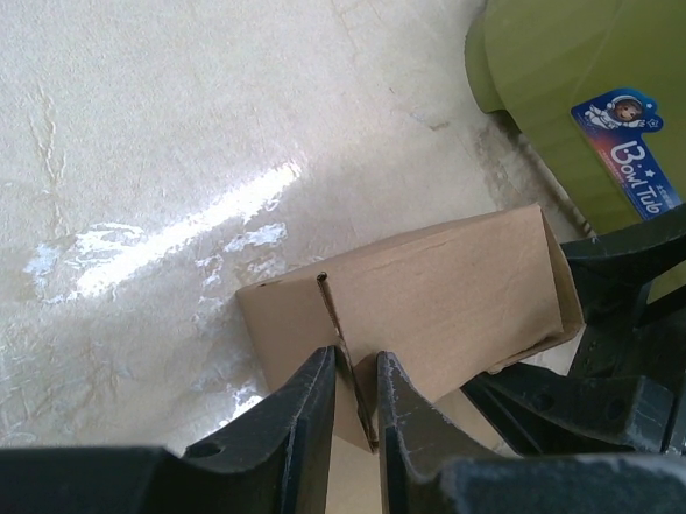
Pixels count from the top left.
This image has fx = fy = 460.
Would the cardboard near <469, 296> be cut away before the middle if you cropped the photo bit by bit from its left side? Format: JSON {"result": "no"}
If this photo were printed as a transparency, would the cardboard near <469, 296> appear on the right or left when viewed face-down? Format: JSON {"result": "left"}
